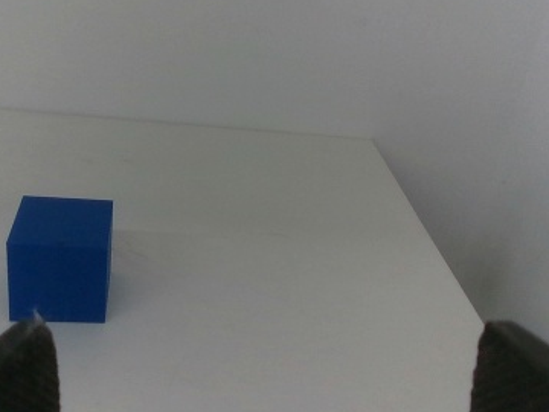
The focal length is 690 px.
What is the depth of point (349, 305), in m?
0.428
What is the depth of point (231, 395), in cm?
34.6
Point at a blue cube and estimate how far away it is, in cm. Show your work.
Pixel: (58, 243)
Opposite edges: (55, 321), (61, 199)
Apparent size = √((61 − 55)² + (321 − 199)²) = 122 px
Physical size ≈ 7.0 cm
Distance from the camera = focal length × physical size ÷ apparent size = 690 × 7.0 ÷ 122 = 39.6 cm
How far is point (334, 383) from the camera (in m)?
0.363
